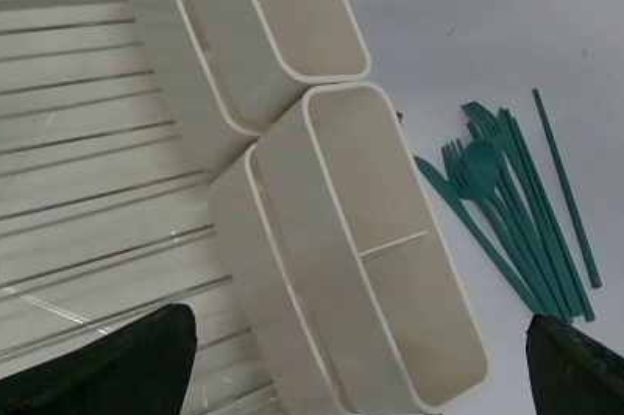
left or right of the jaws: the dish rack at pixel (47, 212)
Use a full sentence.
Horizontally, the dish rack at pixel (47, 212) is offset from the gripper to the left.
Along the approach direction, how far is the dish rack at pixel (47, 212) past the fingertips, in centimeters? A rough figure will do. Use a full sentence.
The remaining forward travel before the fingers are even with the dish rack at pixel (47, 212) is 14 centimeters.
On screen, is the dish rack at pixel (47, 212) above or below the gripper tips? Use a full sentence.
The dish rack at pixel (47, 212) appears above the gripper tips in the picture.
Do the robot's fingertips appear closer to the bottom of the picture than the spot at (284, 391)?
No.
